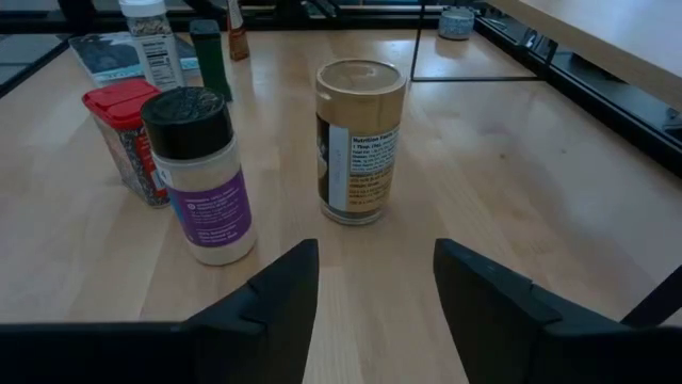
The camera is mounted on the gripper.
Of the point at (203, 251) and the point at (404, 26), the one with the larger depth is the point at (404, 26).
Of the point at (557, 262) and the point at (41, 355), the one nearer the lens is the point at (41, 355).
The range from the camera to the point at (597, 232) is 11.0 inches.
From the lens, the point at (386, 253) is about 10.1 inches away.
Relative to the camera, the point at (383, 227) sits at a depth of 10.8 inches.
